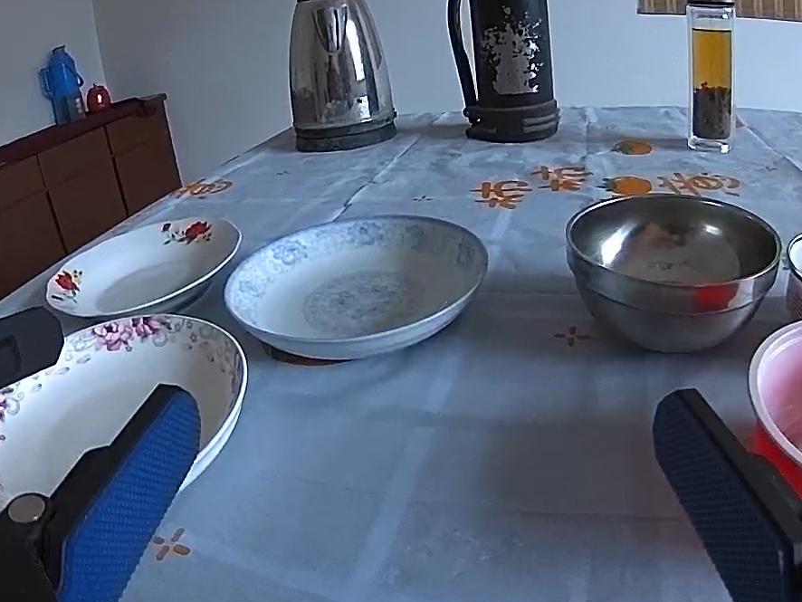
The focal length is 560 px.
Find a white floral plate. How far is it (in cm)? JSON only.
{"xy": [28, 431], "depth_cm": 24.9}
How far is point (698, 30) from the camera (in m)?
0.597
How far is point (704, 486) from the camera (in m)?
0.084
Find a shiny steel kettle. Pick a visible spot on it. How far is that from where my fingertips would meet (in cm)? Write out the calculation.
Where the fingertips would meet: at (428, 384), depth: about 12.9 cm
Shiny steel kettle: at (335, 51), depth: about 76.5 cm
Forward = object depth - fingertip depth = 76.5 - 12.9 = 63.6 cm
Right of the fingertips: about -12.9 cm
Down from the fingertips: about -29.5 cm
Distance = sqrt(forward^2 + right^2 + down^2) = sqrt(63.6^2 + (-12.9)^2 + (-29.5)^2) = 71.3 cm
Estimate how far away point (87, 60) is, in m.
2.416
